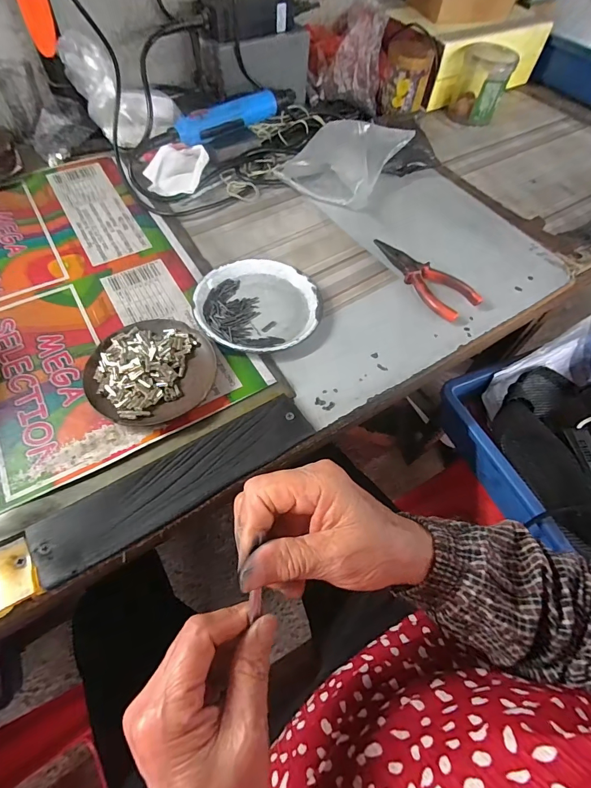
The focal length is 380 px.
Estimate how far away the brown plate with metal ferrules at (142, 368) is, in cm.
35.6
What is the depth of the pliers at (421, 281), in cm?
45.7
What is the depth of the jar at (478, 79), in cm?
67.3
